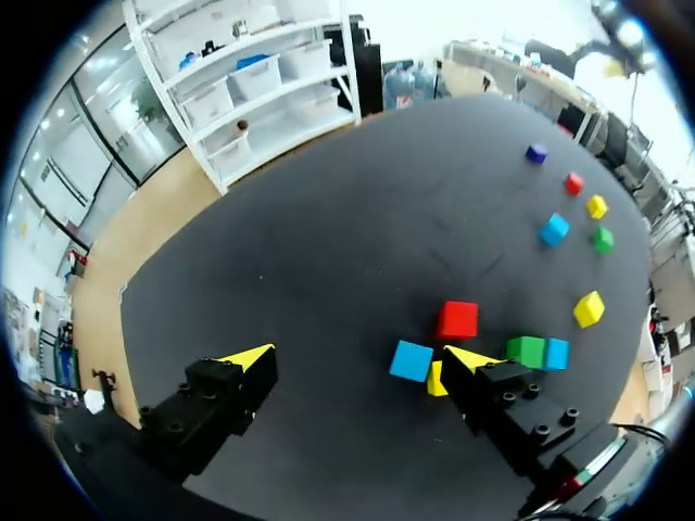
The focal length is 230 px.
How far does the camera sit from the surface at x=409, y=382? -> Approximately 18.8 cm
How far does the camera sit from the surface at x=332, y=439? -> Approximately 16.7 cm
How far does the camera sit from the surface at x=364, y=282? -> Approximately 23.8 cm
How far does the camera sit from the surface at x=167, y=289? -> Approximately 25.3 cm
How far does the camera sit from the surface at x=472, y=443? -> Approximately 14.9 cm
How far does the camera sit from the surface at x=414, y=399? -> Approximately 18.0 cm
